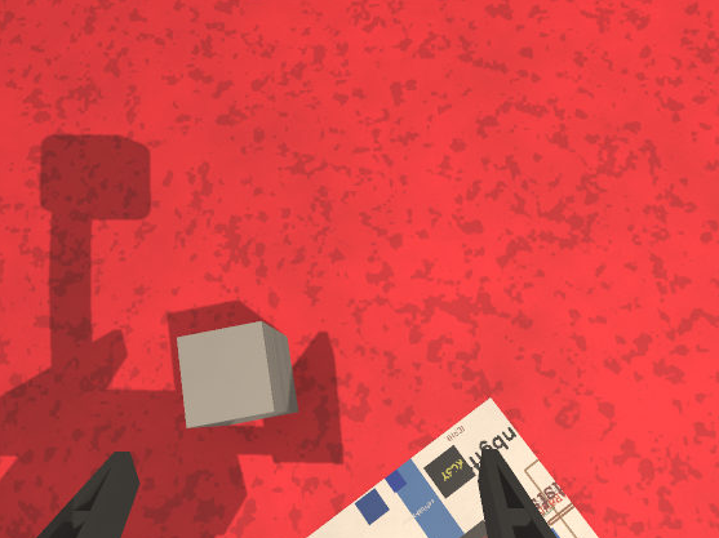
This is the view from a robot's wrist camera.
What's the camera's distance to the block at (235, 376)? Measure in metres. About 0.219 metres
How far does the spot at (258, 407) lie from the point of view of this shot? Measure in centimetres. About 21.5 centimetres
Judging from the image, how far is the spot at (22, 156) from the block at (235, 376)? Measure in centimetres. About 17.5 centimetres
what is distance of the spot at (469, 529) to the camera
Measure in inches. About 9.5 inches
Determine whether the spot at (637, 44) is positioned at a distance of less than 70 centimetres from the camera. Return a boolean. True
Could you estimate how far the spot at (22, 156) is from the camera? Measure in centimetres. About 30.1 centimetres
